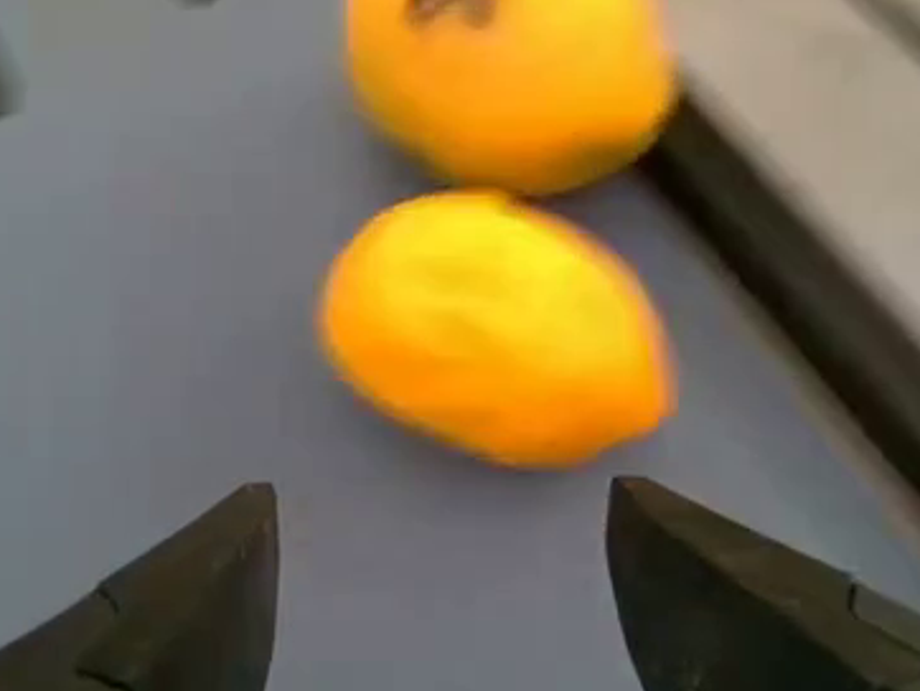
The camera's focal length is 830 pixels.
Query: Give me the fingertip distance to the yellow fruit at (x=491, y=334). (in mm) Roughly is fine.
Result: 64 mm
